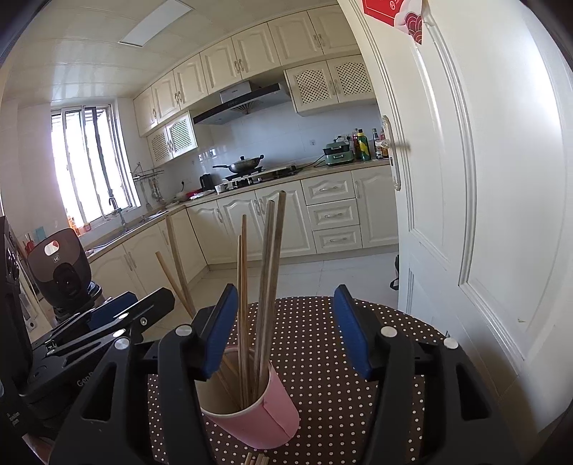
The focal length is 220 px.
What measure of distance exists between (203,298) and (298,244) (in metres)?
0.95

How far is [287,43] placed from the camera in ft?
4.45

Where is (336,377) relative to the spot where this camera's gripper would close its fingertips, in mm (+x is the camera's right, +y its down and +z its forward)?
(63, 146, 101)

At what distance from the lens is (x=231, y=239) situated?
80.71 inches

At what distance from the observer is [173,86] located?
1.71 m

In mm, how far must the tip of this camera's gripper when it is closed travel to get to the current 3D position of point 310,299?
287

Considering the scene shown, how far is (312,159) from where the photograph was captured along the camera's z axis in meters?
2.09

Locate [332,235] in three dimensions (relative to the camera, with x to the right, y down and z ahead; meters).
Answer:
(0.378, 0.022, 1.798)

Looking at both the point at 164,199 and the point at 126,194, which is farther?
the point at 164,199

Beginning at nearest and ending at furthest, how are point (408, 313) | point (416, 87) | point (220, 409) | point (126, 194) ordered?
point (220, 409), point (416, 87), point (408, 313), point (126, 194)

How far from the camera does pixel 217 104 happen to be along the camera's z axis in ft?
6.38

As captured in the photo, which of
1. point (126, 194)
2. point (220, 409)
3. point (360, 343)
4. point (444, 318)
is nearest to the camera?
point (360, 343)

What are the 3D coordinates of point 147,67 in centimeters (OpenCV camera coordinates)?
(-137.6, -164.7, 138.5)

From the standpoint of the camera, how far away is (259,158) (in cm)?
199.2

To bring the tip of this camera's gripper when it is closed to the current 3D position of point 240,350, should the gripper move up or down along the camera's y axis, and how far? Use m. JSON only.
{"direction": "down", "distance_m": 0.071}

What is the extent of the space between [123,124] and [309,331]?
9.072 ft

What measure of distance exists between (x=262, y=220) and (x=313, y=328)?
1609 millimetres

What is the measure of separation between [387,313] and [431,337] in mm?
86

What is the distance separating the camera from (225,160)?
2298 mm

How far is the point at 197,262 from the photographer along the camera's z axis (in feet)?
6.94

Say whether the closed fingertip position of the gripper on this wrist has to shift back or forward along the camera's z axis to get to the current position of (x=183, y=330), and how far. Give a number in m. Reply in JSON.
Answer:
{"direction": "back", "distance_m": 0.055}

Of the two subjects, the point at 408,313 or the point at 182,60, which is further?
the point at 182,60

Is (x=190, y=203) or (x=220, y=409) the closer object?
(x=220, y=409)

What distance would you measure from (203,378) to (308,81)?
6.648 ft

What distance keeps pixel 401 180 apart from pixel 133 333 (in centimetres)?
71.3

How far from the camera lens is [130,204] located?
6.539 feet

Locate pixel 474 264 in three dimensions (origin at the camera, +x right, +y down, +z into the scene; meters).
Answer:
(0.352, 0.058, 0.299)
